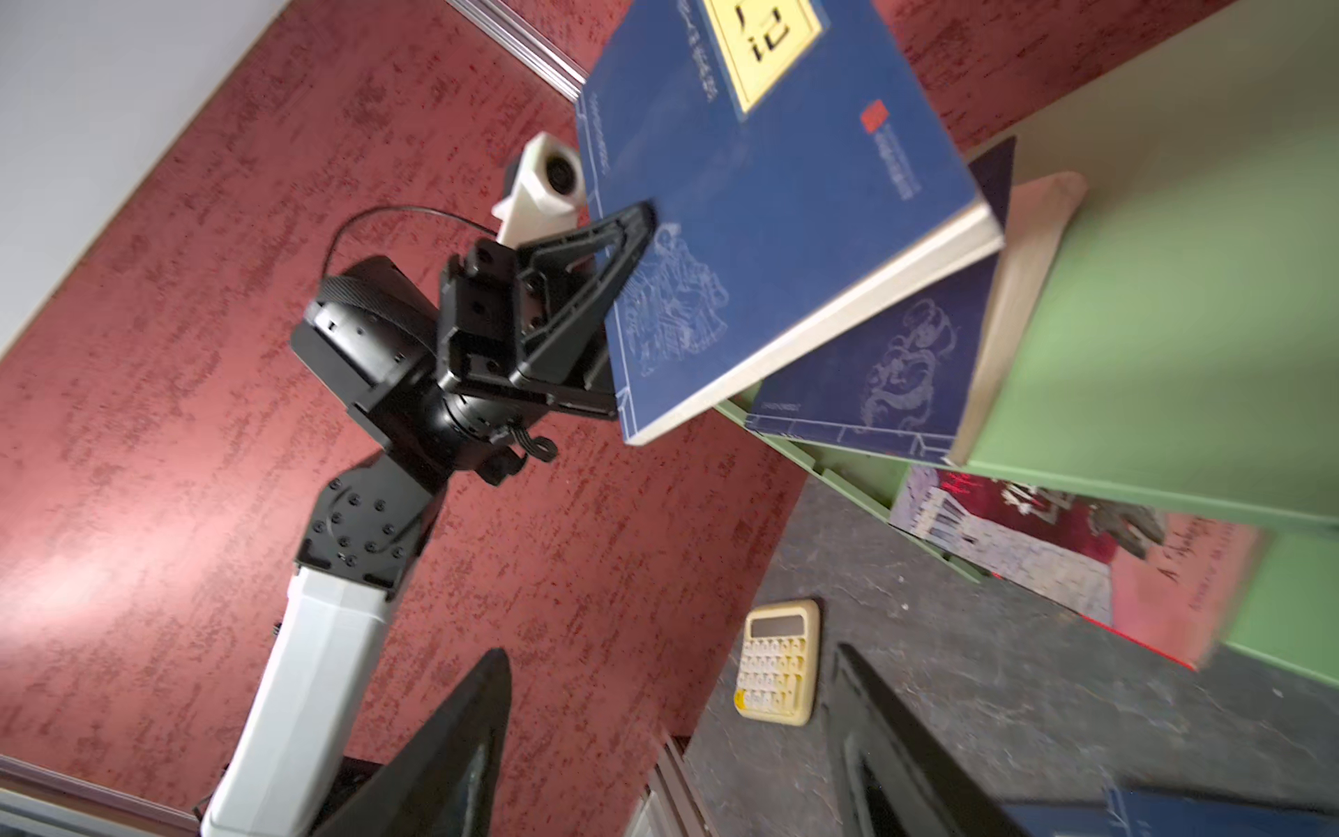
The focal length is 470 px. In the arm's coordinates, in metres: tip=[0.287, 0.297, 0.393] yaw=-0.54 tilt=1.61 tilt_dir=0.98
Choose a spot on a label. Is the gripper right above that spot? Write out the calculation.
Label: pixel (764, 30)
Going straight down, the gripper lands: below the picture
Error right in the picture ≈ 0.126 m
Error up in the picture ≈ 0.118 m
Picture right, in the arm's axes = (cos(yaw), sin(yaw)) = (cos(-0.54), sin(-0.54)) = (0.858, -0.514)
Picture up, in the arm's axes = (-sin(yaw), cos(yaw)) = (0.514, 0.858)
Move = error right * picture right + error up * picture up = 0.126 * (0.858, -0.514) + 0.118 * (0.514, 0.858) = (0.169, 0.036) m
New position = tip + move = (0.287, 0.297) + (0.169, 0.036) = (0.456, 0.333) m
Distance to move = sqrt(0.169^2 + 0.036^2) = 0.173 m
Lined up (within 0.02 m)? 0.173 >= 0.02, so no
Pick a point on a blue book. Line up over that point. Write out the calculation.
Blue book: pixel (755, 114)
Going straight down, the gripper lands: below the picture
Error right in the picture ≈ 0.104 m
Error up in the picture ≈ 0.106 m
Picture right, in the arm's axes = (cos(yaw), sin(yaw)) = (cos(-0.54), sin(-0.54)) = (0.858, -0.514)
Picture up, in the arm's axes = (-sin(yaw), cos(yaw)) = (0.514, 0.858)
Move = error right * picture right + error up * picture up = 0.104 * (0.858, -0.514) + 0.106 * (0.514, 0.858) = (0.144, 0.037) m
New position = tip + move = (0.287, 0.297) + (0.144, 0.037) = (0.431, 0.334) m
Distance to move = sqrt(0.144^2 + 0.037^2) = 0.149 m
Lined up already (within 0.02 m)? 0.149 >= 0.02, so no
